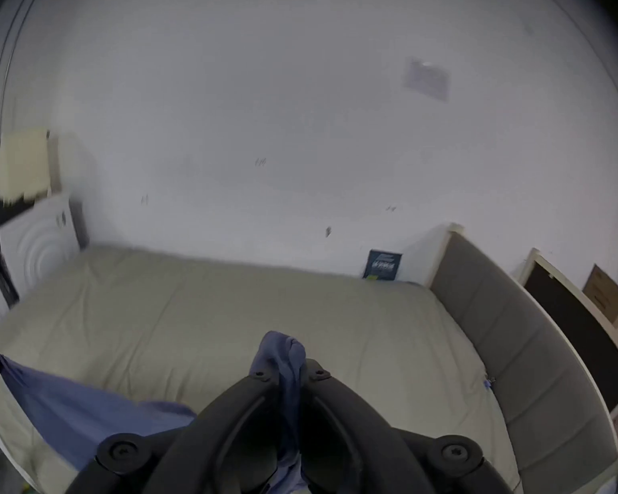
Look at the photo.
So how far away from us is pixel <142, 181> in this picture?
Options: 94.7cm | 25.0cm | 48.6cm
94.7cm
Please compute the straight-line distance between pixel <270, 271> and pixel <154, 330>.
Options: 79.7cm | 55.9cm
55.9cm
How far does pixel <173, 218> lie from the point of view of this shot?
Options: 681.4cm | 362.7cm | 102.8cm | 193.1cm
102.8cm
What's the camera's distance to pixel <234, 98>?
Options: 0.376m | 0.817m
0.817m
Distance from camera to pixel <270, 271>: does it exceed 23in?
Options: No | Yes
Yes
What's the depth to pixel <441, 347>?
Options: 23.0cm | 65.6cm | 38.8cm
65.6cm
